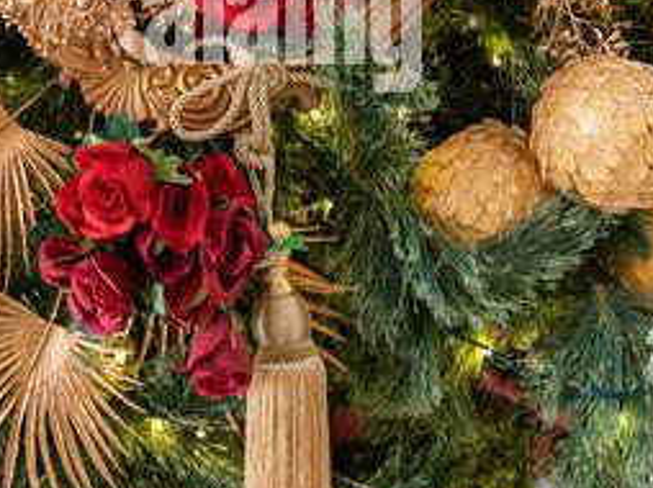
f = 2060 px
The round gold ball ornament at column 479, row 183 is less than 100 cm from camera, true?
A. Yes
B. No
B
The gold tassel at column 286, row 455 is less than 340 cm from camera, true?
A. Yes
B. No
A
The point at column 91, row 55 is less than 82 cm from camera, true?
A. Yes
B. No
B
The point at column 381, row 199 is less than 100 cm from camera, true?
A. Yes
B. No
B
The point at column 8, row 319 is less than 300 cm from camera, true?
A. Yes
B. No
A
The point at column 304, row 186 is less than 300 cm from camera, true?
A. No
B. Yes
B
